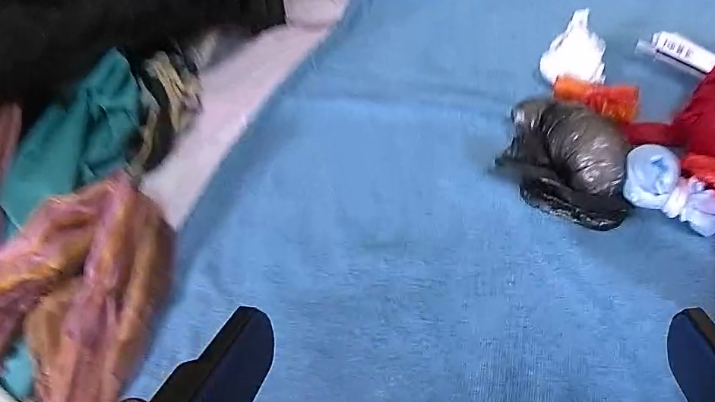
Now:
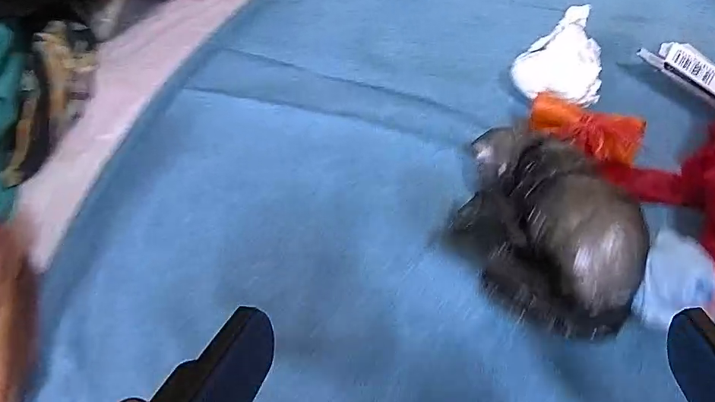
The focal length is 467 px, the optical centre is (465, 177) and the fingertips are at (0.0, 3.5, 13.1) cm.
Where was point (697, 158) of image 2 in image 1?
[682, 112]
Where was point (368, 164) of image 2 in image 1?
[438, 132]
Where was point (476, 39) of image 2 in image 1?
[514, 48]
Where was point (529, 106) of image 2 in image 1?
[552, 88]
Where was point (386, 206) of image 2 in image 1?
[452, 155]
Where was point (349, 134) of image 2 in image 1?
[421, 115]
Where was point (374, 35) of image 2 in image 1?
[433, 50]
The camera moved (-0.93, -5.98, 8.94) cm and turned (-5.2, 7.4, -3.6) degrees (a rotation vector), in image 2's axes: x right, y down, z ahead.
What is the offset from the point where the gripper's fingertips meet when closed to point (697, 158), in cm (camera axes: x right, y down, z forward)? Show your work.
Match in image 1: (682, 112)
Lens distortion: large, but it has little effect on this depth
Corrected for the turn = (682, 112) rotated by (5.2, -7.4, 3.6) degrees = (620, 84)
Parallax in x = 620 - 697 = -77 px
Pixels from centre = 620 - 465 = 155 px
Depth = (focal length * move right - pixels from centre * move ahead) / parallax = (467 * (-0.93) - 155 * 8.94) / (-77) = (-434.31 - 1385.7) / (-77) = -1820.01 / (-77) = 23.6 cm
Right of the camera ~ 12.8 cm
Down from the camera ~ -1.1 cm
Offset = (right, down, depth) - fingertips = (12.8, -1.1, 23.6) - (0.0, 3.5, 13.1) = (12.8, -4.6, 10.5) cm
Between the fingers? no
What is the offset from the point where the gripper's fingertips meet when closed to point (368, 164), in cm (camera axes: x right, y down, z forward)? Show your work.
Match in image 1: (438, 132)
Lens distortion: small
Corrected for the turn = (438, 132) rotated by (5.2, -7.4, 3.6) degrees = (380, 84)
Parallax in y = 84 - 164 = -80 px
Pixels from centre = 84 - 177 = -93 px
Depth = (focal length * move down - pixels from centre * move ahead) / parallax = (467 * (-5.98) - (-93) * 8.94) / (-80) = (-2792.66 - (-831.42)) / (-80) = -1961.24 / (-80) = 24.5 cm
Right of the camera = (x - centre x) * depth / focal length = (368 - 465) * 24.5 / 467 = -5.1 cm
Down from the camera = (y - centre y) * depth / focal length = (164 - 177) * 24.5 / 467 = -0.7 cm
Offset = (right, down, depth) - fingertips = (-5.1, -0.7, 24.5) - (0.0, 3.5, 13.1) = (-5.1, -4.2, 11.4) cm
Between the fingers? no
